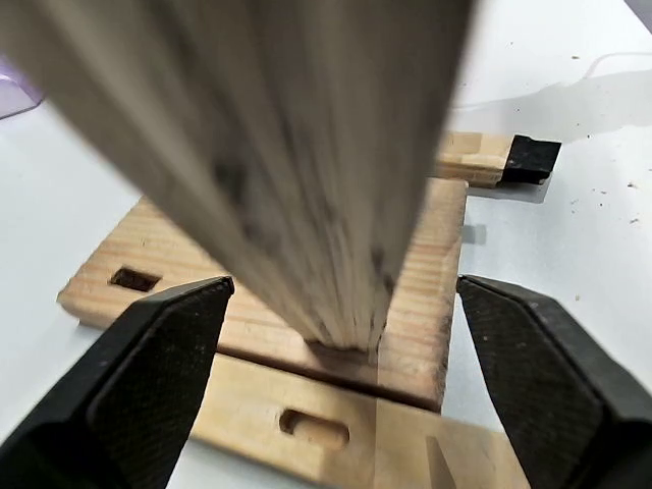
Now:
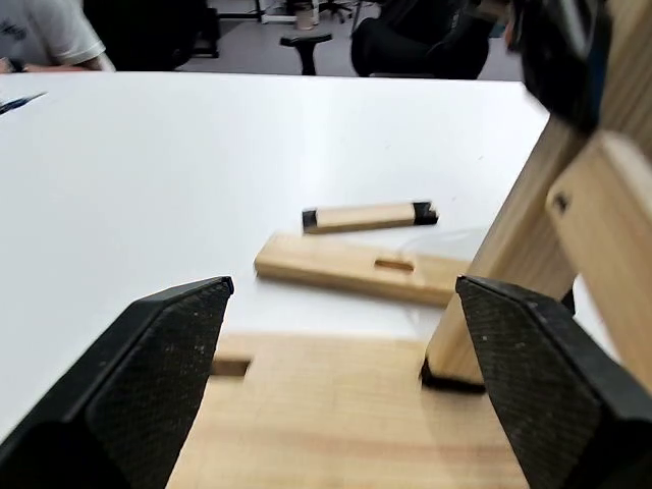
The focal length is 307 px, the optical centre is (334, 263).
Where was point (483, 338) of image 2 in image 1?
on the gripper
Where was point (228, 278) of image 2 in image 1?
on the gripper
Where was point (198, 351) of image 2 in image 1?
on the gripper
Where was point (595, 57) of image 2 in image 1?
moved
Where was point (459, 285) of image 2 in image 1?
on the gripper
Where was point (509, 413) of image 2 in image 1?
on the gripper
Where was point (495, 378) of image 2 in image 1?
on the gripper
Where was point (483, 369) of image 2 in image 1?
on the gripper
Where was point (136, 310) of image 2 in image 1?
on the gripper
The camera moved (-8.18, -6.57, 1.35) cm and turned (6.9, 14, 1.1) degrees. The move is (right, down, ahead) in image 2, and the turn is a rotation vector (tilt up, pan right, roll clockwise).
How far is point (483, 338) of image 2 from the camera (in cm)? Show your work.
Match in image 1: it moves with the camera, so can't triangulate
Depth ≈ 8.4 cm
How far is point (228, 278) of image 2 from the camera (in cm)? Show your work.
Match in image 1: it moves with the camera, so can't triangulate
Depth ≈ 10.1 cm
